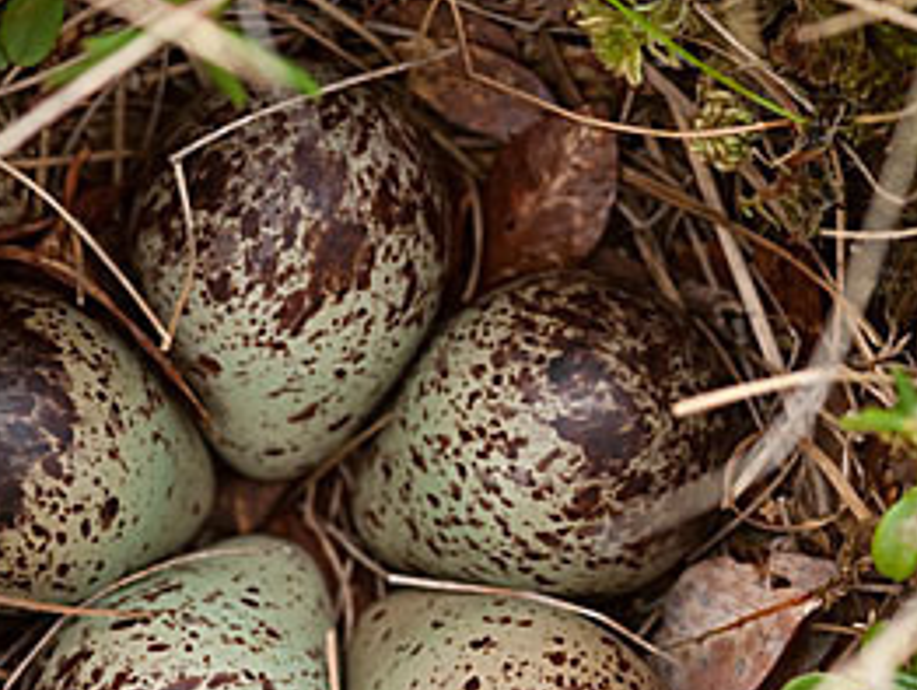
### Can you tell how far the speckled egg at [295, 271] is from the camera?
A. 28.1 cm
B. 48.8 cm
A

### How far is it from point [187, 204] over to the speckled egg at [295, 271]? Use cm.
1.2 cm.

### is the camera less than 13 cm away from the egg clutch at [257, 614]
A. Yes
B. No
B

